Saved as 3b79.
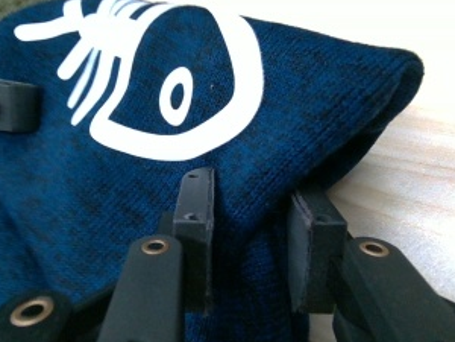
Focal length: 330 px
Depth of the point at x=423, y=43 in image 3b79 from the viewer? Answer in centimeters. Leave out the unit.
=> 15.1
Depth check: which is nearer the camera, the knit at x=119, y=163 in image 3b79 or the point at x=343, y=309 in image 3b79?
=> point at x=343, y=309 in image 3b79
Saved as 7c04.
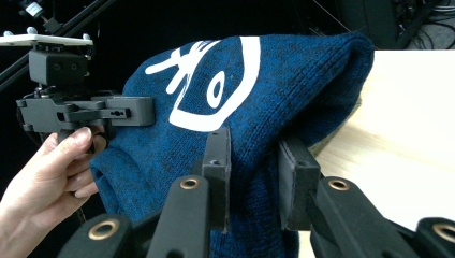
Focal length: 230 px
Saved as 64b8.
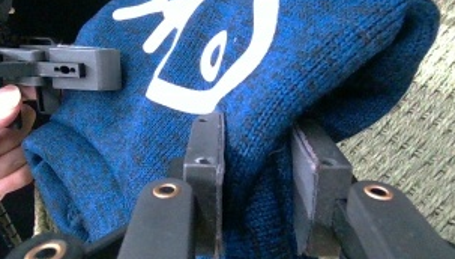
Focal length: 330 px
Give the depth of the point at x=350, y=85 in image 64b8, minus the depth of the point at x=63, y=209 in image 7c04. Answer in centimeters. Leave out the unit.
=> -14.8
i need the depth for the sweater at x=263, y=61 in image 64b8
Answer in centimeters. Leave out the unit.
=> 9.3
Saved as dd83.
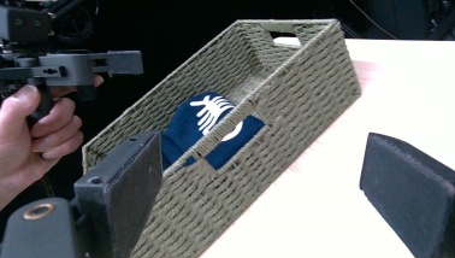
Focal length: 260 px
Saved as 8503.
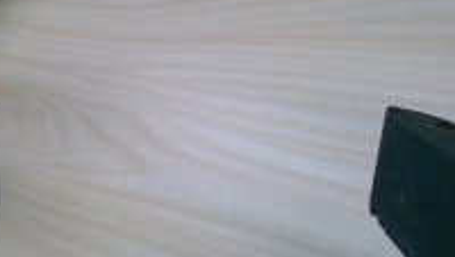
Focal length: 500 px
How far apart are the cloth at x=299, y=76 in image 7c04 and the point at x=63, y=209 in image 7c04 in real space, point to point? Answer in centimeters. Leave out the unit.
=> 28.2
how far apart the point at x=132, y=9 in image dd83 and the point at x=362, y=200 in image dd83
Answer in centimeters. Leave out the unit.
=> 102.7
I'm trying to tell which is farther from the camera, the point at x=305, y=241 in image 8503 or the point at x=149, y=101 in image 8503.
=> point at x=149, y=101 in image 8503
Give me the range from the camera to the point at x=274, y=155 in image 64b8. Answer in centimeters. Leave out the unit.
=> 9.1
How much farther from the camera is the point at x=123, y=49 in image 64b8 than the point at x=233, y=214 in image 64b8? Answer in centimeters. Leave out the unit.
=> 11.4
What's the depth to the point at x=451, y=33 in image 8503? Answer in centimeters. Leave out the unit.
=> 22.2
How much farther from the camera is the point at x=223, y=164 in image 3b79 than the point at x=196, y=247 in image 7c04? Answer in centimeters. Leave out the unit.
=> 4.5
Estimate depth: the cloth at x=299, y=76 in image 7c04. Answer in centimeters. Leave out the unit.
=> 8.1
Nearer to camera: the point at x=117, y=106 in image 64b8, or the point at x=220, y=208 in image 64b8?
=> point at x=220, y=208 in image 64b8
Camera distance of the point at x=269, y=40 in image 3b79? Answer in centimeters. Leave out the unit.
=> 9.4
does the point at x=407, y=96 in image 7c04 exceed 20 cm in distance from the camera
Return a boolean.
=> true
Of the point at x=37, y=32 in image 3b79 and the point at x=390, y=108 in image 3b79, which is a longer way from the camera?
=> point at x=37, y=32 in image 3b79
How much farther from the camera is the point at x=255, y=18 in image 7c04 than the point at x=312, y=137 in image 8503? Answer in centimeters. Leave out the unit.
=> 105.0
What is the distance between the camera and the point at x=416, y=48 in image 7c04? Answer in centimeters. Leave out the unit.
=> 123.2
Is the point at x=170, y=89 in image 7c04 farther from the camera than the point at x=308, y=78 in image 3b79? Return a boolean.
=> true
